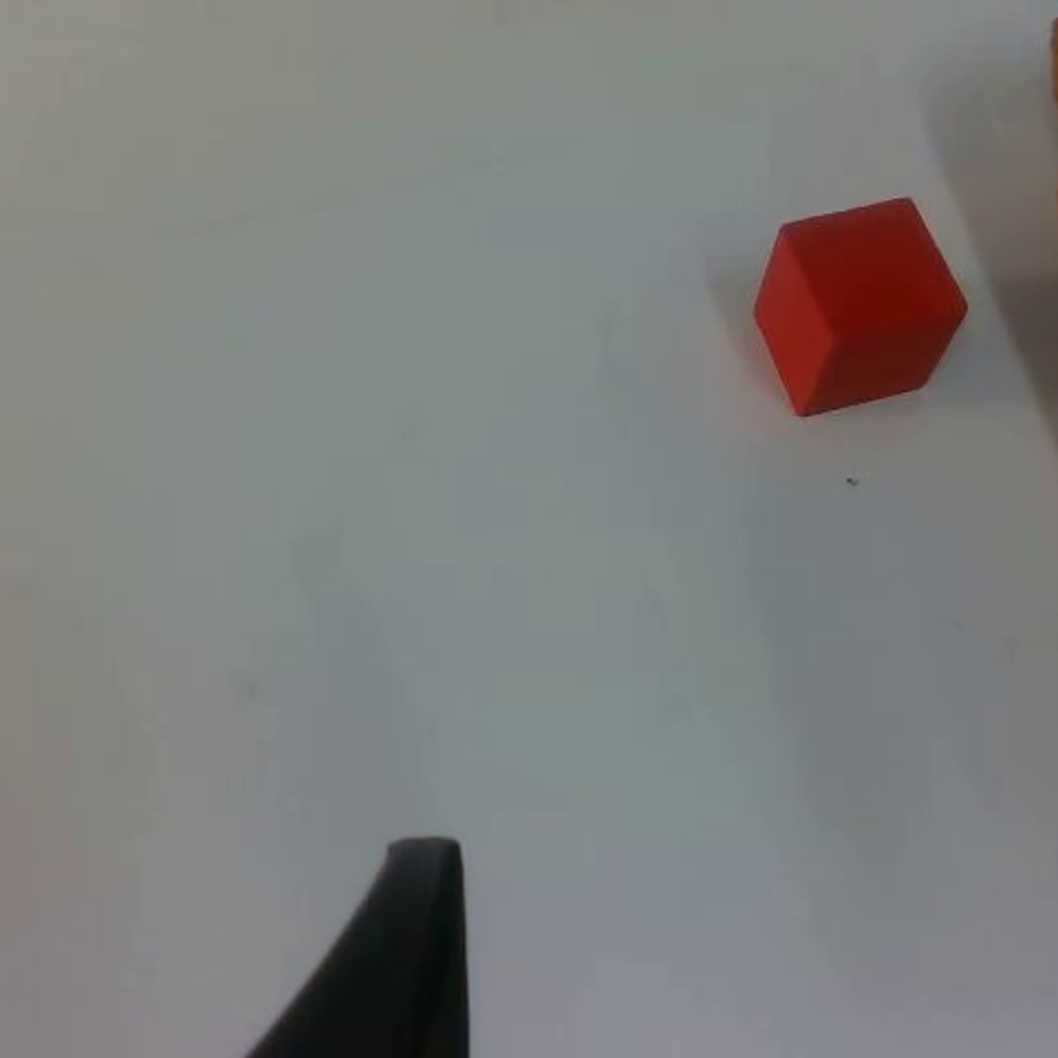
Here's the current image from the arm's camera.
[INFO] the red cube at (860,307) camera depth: 0.436 meters
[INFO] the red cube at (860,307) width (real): 0.067 meters
